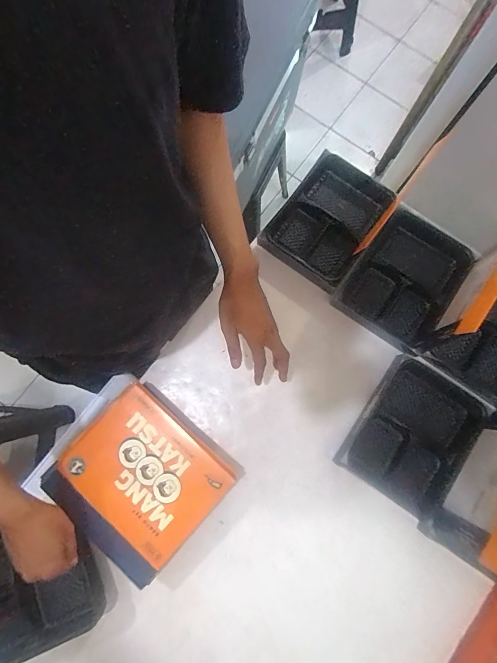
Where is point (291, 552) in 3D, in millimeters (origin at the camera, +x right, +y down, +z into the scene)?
(70, 359, 591)

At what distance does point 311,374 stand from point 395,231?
31.8 cm

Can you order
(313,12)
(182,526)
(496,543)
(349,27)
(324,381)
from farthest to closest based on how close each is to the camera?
(349,27), (313,12), (324,381), (182,526), (496,543)

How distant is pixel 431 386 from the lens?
0.627 metres

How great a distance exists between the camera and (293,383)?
2.165 feet

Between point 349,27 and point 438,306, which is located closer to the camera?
point 438,306

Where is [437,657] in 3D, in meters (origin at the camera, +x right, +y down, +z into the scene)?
(0.292, 0.503, 0.562)

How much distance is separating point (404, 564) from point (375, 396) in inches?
10.49

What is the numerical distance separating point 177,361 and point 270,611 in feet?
1.428

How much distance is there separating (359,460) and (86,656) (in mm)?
545

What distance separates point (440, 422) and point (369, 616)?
0.322 meters

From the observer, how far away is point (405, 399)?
24.71 inches

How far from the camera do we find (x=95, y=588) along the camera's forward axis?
585 mm

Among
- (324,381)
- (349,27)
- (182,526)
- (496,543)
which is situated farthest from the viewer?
(349,27)

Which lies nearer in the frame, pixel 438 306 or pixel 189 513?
pixel 189 513

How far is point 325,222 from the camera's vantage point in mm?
688

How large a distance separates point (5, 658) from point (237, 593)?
1.127 feet

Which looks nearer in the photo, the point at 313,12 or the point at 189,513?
the point at 189,513

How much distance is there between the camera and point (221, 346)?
0.679m

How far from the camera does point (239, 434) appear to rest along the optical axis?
0.646 metres

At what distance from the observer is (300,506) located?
59.9cm

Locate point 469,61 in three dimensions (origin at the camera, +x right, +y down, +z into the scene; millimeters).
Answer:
(343, -419, 566)

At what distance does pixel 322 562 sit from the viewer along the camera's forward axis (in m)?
0.580
